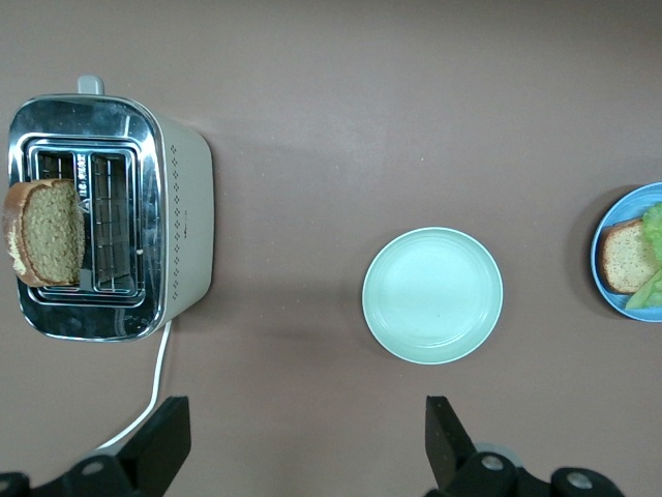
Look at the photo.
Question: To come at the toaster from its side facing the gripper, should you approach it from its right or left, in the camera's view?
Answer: right

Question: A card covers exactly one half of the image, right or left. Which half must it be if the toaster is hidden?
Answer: left

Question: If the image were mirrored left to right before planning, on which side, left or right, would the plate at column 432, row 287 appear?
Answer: left

